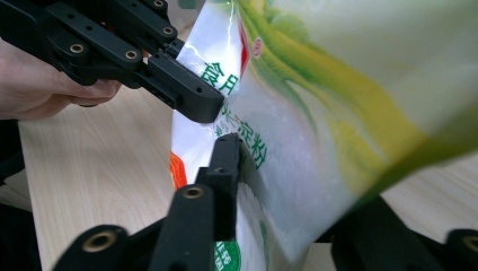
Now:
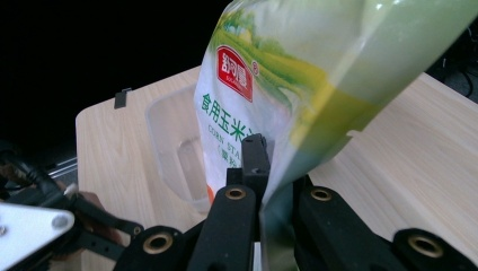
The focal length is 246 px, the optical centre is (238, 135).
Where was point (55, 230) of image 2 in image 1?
out of view
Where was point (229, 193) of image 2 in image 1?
on the gripper
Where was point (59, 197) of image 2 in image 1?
out of view
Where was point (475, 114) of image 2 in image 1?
out of view
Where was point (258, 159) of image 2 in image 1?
on the gripper
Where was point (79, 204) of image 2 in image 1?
moved
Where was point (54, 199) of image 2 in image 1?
out of view
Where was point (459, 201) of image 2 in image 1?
out of view
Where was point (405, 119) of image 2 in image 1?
out of view
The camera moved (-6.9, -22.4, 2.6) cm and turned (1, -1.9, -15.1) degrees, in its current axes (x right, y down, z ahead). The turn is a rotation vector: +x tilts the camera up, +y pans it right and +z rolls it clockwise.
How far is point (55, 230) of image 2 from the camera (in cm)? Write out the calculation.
In image 1: out of view, so can't triangulate
Depth by eye ≈ 13.2 cm
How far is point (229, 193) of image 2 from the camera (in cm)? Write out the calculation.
In image 1: it moves with the camera, so can't triangulate
Depth by eye ≈ 7.2 cm
